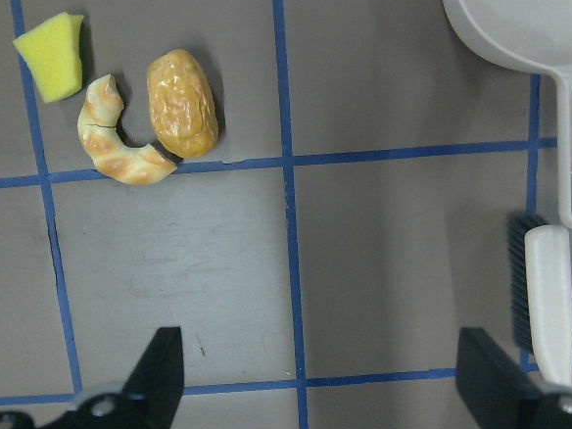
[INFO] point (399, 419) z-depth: 18.7in
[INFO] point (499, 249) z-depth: 18.0in
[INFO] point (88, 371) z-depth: 18.4in
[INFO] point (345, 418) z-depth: 18.7in
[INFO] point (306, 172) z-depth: 17.6in
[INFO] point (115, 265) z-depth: 17.9in
